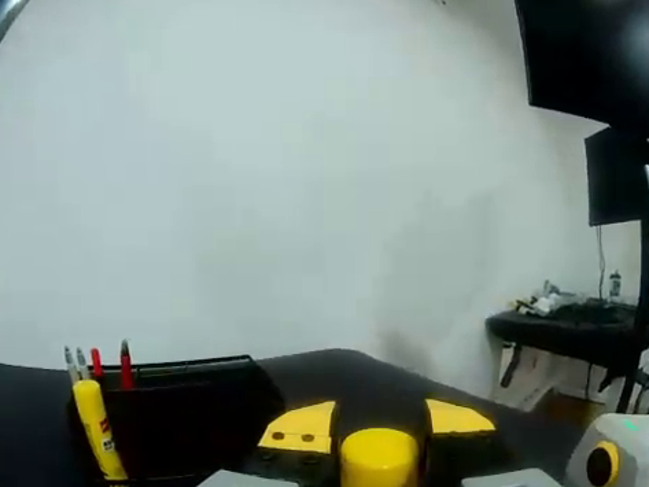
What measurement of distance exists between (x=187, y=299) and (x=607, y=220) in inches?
47.16

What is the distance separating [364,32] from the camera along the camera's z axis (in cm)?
75.1

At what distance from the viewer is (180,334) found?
52.6cm

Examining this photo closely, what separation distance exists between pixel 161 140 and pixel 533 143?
157.9cm

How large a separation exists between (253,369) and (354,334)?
0.463m

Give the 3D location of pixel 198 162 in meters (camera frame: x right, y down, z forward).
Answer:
(-0.269, -0.172, 0.555)

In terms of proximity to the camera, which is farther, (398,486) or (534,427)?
(534,427)

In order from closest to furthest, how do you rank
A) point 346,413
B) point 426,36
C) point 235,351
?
point 346,413
point 235,351
point 426,36

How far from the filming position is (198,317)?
1.799 feet

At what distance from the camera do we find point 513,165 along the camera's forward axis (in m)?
1.074

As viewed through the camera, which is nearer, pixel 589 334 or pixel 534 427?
pixel 534 427

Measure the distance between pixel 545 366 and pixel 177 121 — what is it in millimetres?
2102

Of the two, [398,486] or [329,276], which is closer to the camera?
[398,486]

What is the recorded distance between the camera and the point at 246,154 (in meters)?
0.605

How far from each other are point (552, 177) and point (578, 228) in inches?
19.27

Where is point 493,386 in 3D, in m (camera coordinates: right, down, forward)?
(0.745, 0.639, 1.029)

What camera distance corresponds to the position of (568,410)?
1.195 meters

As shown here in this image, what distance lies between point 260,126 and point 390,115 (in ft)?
1.276

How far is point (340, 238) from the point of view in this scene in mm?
710

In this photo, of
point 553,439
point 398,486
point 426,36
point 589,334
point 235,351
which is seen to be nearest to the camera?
point 398,486

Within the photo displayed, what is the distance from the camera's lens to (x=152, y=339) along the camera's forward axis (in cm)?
49.5

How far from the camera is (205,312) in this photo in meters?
0.557

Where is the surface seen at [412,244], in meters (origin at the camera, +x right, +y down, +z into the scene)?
(0.253, 0.002, 0.814)
